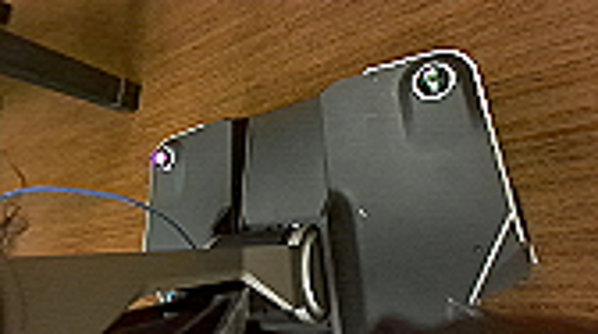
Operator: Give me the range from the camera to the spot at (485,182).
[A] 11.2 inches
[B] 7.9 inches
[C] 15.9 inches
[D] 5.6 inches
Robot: C
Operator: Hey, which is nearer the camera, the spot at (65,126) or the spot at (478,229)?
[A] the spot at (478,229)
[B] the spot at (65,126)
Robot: A
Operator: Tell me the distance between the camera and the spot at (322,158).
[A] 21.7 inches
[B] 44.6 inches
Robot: A
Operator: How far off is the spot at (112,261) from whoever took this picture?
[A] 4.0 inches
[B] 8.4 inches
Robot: B
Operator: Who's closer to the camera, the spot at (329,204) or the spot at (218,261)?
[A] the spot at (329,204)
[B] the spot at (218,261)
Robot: B
